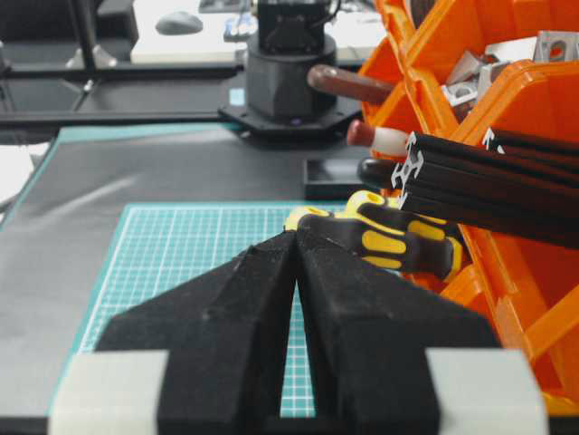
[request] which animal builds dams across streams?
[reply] a beaver
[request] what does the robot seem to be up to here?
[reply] probably picking or sorting workshop parts and tools
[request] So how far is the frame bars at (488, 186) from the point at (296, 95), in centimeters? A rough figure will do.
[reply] 47 cm
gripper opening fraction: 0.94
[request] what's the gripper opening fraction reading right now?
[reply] 0.94
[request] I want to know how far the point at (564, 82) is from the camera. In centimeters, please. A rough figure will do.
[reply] 20 cm
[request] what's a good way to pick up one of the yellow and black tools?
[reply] grip it firmly around the handle
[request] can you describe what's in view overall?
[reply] it's a workbench with a green gridded mat on a dark surface, and a dark gripper with pale pads reaching in from the bottom. on the right there are orange bins with metal parts, some long black bars and a few handled tools. a round black base stands toward the back.
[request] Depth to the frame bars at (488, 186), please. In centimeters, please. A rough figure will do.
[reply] 18 cm
